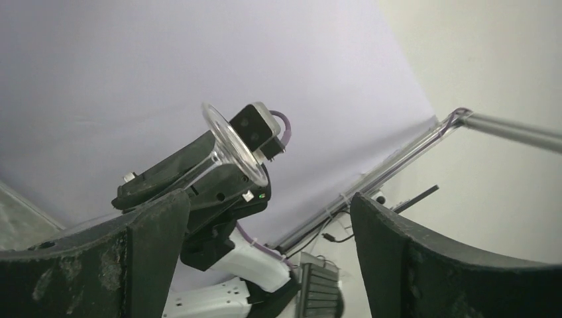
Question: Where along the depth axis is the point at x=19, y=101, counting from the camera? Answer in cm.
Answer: 57.2 cm

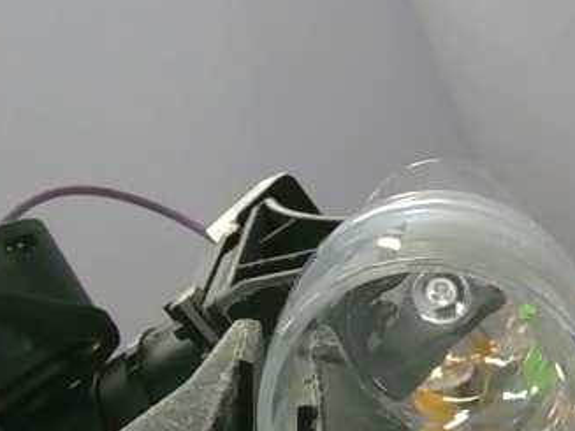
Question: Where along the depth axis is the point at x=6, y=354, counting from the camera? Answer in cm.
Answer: 30.4 cm

